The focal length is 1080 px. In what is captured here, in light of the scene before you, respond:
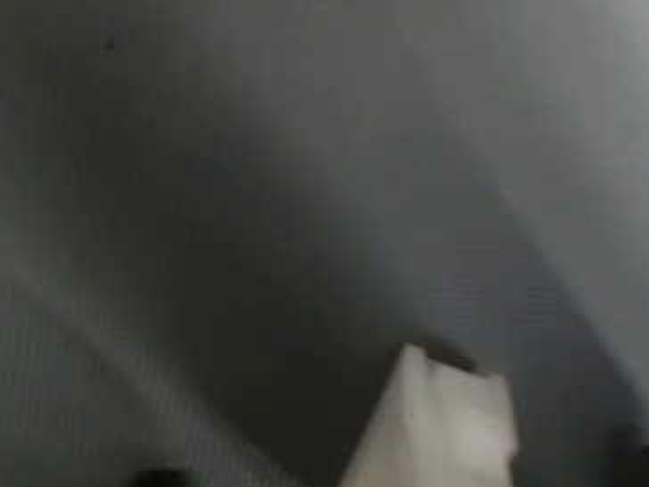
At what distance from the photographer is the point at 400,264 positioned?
0.365 ft

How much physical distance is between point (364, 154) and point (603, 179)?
24 millimetres

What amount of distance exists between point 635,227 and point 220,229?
42 millimetres

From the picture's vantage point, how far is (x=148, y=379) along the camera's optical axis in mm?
119

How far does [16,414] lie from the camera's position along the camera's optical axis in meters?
0.122

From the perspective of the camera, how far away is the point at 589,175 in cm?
10.6

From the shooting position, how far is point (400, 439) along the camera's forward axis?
103 mm

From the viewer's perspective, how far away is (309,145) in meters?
0.106

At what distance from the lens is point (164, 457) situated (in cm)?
12.3

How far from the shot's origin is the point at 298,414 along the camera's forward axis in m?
0.120

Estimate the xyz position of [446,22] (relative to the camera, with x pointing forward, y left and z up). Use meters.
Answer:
(0.100, -0.011, 0.021)

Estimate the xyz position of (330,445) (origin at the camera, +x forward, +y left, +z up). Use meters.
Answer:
(0.121, -0.001, -0.023)

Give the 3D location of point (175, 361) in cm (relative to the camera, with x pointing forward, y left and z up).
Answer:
(11.8, 1.6, -1.3)

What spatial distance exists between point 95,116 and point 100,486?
4.5 cm

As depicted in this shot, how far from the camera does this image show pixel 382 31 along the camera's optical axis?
0.101 metres

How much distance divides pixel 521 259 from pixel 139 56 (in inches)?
1.69

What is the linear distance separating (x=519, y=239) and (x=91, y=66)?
4.5 centimetres
